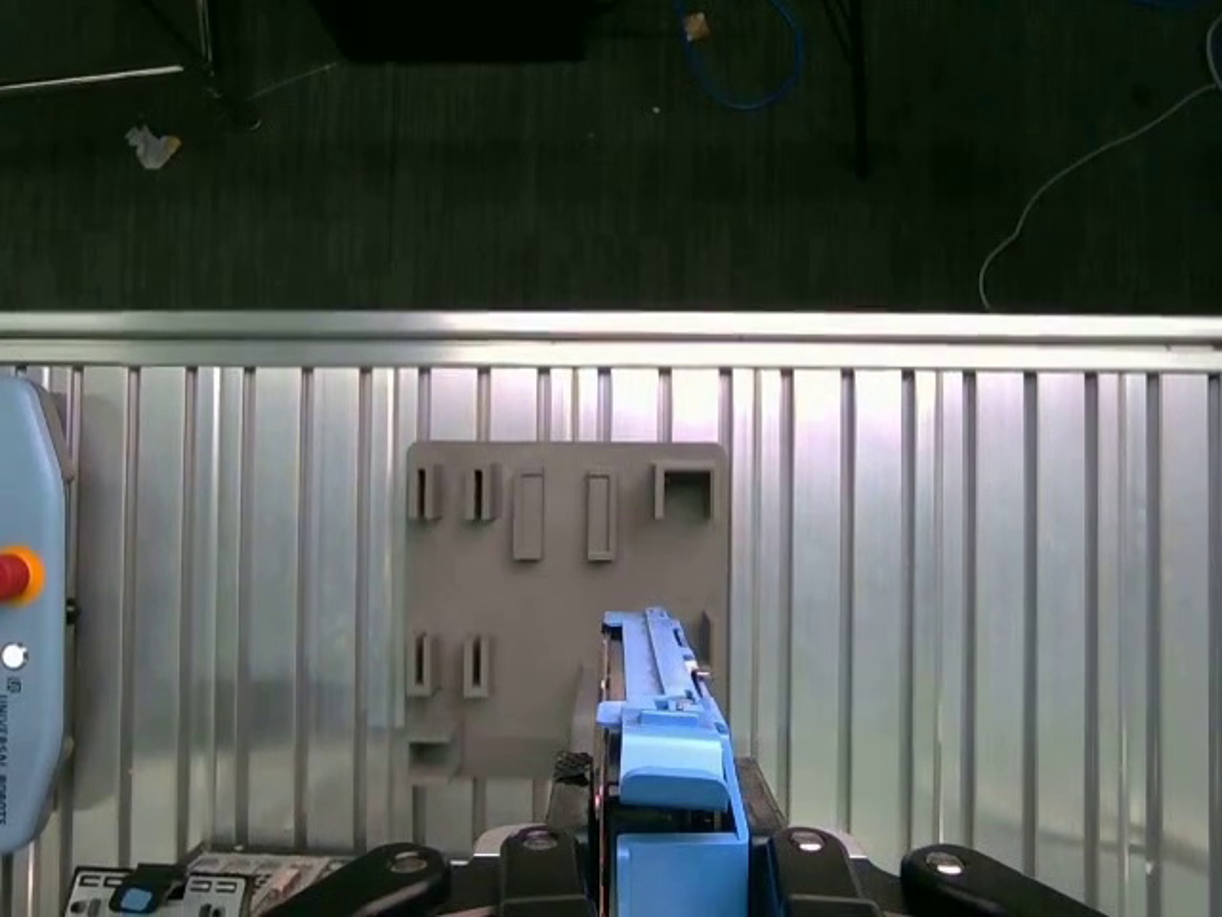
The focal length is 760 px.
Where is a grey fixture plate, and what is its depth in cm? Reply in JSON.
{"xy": [564, 595], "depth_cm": 48.4}
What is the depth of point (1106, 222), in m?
1.316
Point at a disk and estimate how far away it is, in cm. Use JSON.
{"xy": [657, 744], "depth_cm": 12.3}
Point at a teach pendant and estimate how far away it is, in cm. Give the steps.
Pixel: (18, 612)
Opposite edges: (33, 384), (33, 837)
Apparent size = 837 - 384 = 453 px
Real size: about 28.0 cm
Distance = focal length * real size / apparent size = 760 * 28.0 / 453 = 47.0 cm
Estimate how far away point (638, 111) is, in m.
1.333
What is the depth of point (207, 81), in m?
1.220
